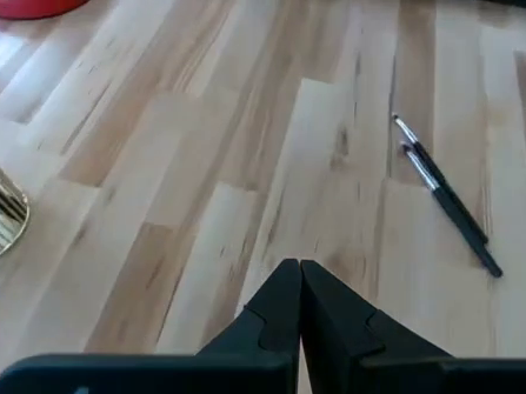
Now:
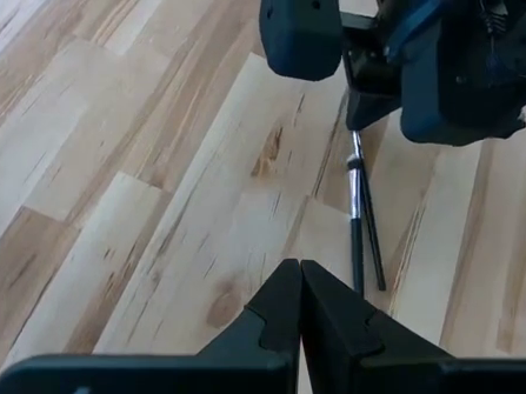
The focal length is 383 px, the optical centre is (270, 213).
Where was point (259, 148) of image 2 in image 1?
[331, 148]
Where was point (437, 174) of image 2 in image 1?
[490, 144]
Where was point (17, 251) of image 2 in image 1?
[146, 259]
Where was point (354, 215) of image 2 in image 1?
[433, 186]
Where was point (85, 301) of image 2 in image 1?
[213, 292]
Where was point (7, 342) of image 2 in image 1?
[153, 337]
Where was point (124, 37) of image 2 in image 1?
[198, 83]
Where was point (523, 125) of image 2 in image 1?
moved
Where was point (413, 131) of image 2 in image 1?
moved
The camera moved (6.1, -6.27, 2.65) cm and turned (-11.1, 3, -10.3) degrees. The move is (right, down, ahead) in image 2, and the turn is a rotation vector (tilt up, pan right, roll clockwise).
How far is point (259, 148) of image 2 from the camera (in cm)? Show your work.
In image 1: (331, 148)
Lens distortion: small
Corrected for the turn = (331, 148) rotated by (11.1, -3, 10.3) degrees = (331, 80)
Disparity in x = 331 - 259 = 72 px
Pixels from centre = 331 - 270 = 61 px
Depth = (focal length * move right - pixels from centre * move ahead) / disparity = (383 * 6.1 - 61 * 2.65) / 72 = (2336.3 - 161.65) / 72 = 2174.65 / 72 = 30.2 cm
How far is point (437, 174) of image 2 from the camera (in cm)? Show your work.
In image 1: (490, 144)
Lens distortion: small
Corrected for the turn = (490, 144) rotated by (11.1, -3, 10.3) degrees = (489, 108)
Disparity in y = 108 - 174 = -66 px
Pixels from centre = 108 - 213 = -105 px
Depth = (focal length * move down - pixels from centre * move ahead) / disparity = (383 * (-6.27) - (-105) * 2.65) / (-66) = (-2401.41 - (-278.25)) / (-66) = -2123.16 / (-66) = 32.2 cm
